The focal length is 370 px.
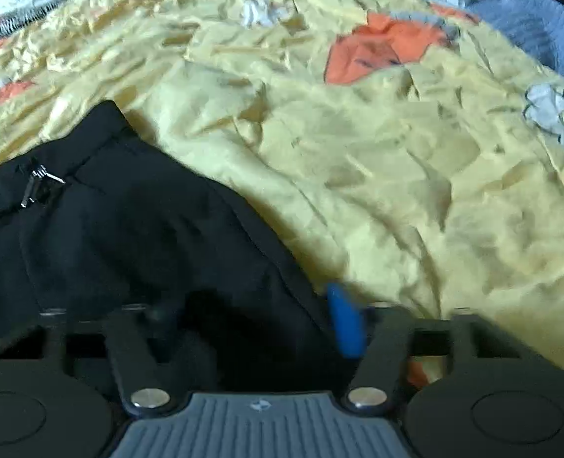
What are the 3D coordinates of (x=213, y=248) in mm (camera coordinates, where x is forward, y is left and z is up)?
(153, 29, -8)

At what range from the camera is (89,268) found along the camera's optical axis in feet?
0.445

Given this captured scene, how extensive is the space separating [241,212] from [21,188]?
0.146 meters

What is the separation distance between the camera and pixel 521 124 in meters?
0.233

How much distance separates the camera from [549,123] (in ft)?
0.765

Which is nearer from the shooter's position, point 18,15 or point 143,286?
point 143,286

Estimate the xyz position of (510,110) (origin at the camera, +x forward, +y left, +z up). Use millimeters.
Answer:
(243, -185, 91)

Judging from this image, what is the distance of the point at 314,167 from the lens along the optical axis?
21.2cm

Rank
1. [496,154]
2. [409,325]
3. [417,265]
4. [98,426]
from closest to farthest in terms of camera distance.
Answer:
1. [98,426]
2. [409,325]
3. [417,265]
4. [496,154]

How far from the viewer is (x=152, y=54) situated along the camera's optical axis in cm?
30.9

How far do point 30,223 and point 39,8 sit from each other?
682 mm

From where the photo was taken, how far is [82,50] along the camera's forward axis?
0.350 meters

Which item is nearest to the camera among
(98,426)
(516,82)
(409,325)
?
(98,426)

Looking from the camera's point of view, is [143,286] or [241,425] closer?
[241,425]

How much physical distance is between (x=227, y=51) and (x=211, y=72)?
37 mm

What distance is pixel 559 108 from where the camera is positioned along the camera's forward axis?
24.6 centimetres

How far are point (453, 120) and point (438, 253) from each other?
11.8 centimetres

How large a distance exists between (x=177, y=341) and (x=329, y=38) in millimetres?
306

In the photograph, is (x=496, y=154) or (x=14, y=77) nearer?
(x=496, y=154)

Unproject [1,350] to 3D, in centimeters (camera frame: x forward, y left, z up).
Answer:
(6.1, 6.1, -2.8)

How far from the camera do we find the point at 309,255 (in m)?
0.172

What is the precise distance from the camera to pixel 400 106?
0.247m

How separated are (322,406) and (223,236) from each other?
10.8cm
